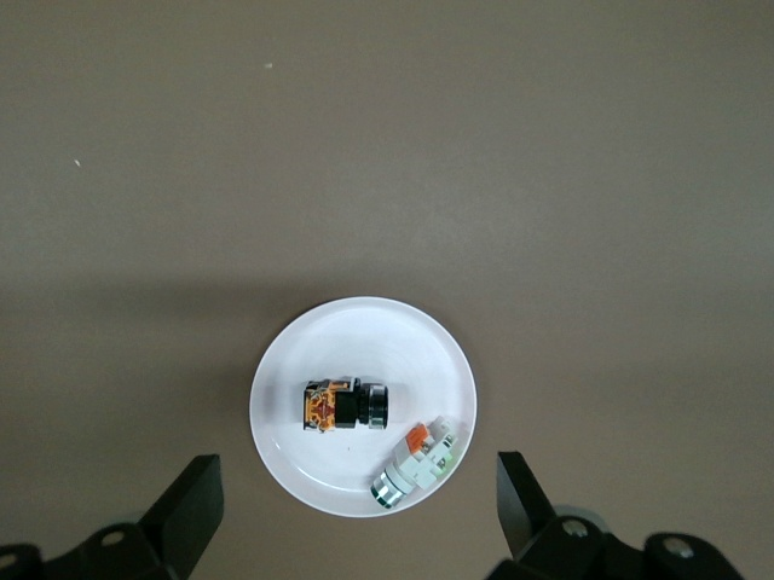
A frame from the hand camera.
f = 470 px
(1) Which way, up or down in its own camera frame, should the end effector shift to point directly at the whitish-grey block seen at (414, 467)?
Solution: down
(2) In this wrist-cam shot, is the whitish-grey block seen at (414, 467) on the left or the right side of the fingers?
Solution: right
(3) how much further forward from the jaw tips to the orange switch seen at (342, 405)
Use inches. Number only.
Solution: 7.7
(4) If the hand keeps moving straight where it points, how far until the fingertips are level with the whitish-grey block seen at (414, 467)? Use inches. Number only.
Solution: 7.7
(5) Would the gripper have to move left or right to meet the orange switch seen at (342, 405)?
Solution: left
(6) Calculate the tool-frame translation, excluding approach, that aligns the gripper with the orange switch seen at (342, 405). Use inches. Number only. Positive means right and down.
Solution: (-0.9, 2.0)
